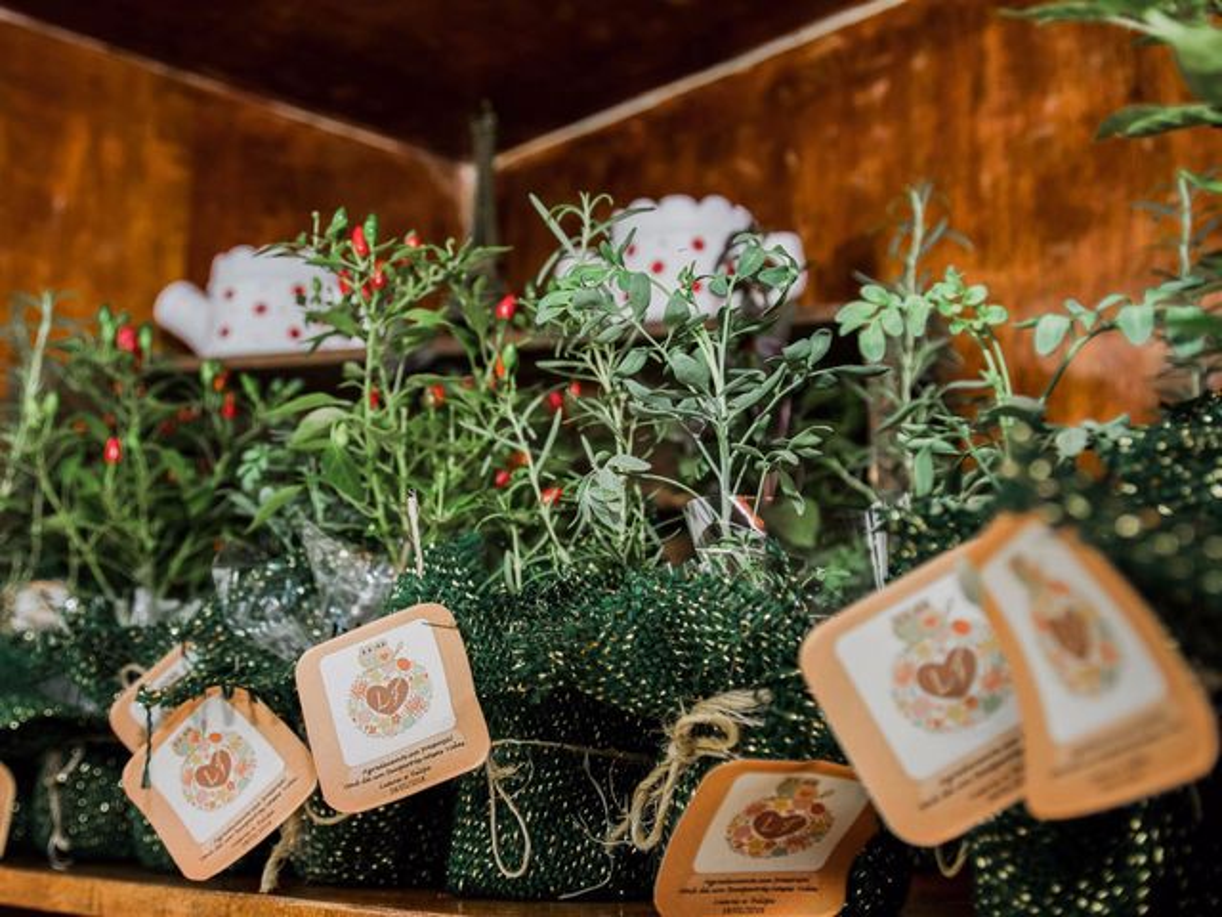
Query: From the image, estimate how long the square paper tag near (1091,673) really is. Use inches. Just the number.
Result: 2.7
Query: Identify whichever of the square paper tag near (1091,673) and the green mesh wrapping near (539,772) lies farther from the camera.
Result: green mesh wrapping
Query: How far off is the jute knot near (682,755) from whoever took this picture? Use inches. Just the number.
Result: 23.2
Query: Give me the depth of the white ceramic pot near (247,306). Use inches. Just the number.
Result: 35.4
